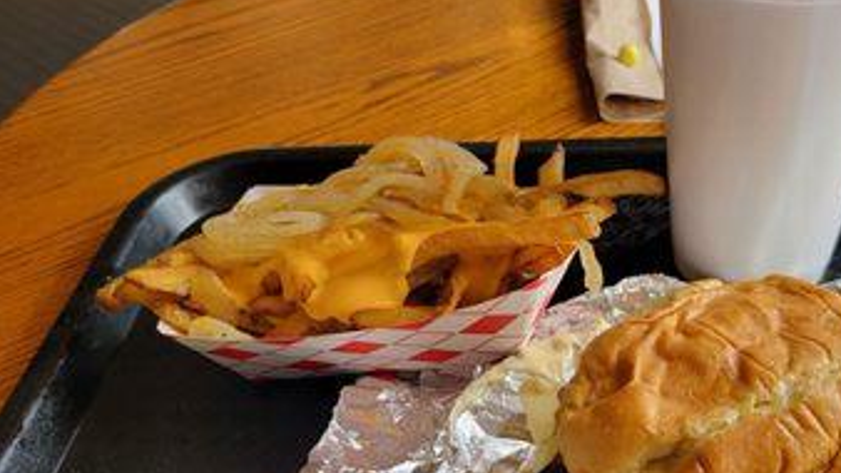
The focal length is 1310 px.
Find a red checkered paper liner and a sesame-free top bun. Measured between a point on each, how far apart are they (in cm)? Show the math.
Red checkered paper liner: at (391, 342), depth ≈ 42.4 cm
Sesame-free top bun: at (757, 431), depth ≈ 33.2 cm
Gap in the image plane ≈ 10.3 cm
Depth gap = 42.4 − 33.2 = 9.2 cm
Total distance = √(gap in the image plane² + depth gap²) = √(10.3² + 9.2²) = 13.8 cm
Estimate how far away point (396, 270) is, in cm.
42.5
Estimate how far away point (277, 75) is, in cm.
61.9
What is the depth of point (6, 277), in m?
0.496
